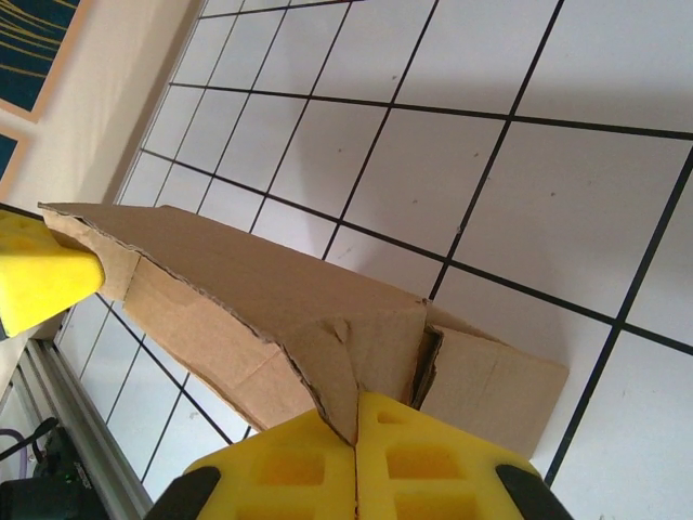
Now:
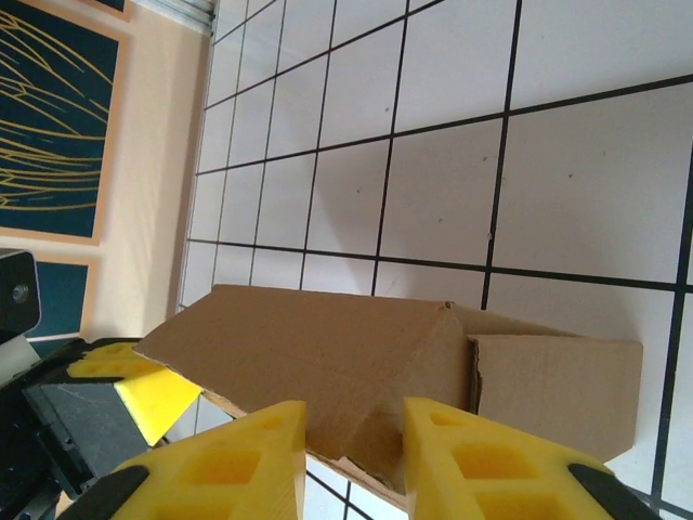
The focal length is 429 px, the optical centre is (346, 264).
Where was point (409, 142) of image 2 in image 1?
[406, 117]
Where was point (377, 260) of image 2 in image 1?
[339, 224]
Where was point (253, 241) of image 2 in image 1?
[214, 170]
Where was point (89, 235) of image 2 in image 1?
[28, 108]
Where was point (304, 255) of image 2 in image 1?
[265, 199]
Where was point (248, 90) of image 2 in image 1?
[252, 13]
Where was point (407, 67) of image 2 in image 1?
[427, 42]
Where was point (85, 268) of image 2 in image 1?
[13, 142]
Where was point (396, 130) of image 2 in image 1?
[397, 101]
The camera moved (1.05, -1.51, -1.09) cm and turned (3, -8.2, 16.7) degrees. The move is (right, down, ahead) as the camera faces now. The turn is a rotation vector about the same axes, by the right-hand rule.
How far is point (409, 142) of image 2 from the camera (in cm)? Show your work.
In image 1: (406, 117)
Lens distortion: small
With the camera's turn undone = (406, 117) rotated by (-3, 8.2, -16.7) degrees = (425, 118)
Parallax in y = 118 − 142 = -24 px
Pixels from centre = 118 − 264 = -146 px
Depth = (focal length × move down − pixels from centre × move ahead) / parallax = (429 × (-1.51) − (-146) × (-1.09)) / (-24) = (-647.79 − 159.14) / (-24) = -806.93 / (-24) = 33.6 cm
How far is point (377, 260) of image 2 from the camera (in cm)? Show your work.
In image 1: (339, 224)
Lens distortion: small
With the camera's turn undone = (339, 224) rotated by (-3, 8.2, -16.7) degrees = (392, 241)
Parallax in y = 241 − 260 = -19 px
Pixels from centre = 241 − 264 = -23 px
Depth = (focal length × move down − pixels from centre × move ahead) / parallax = (429 × (-1.51) − (-23) × (-1.09)) / (-19) = (-647.79 − 25.07) / (-19) = -672.86 / (-19) = 35.4 cm
